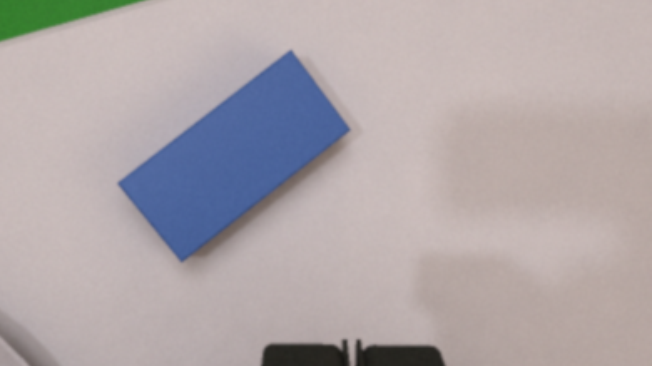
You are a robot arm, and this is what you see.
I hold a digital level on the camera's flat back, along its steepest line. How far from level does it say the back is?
10°
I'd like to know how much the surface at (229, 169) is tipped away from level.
0°
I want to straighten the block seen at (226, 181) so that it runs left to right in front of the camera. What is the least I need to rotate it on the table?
38°
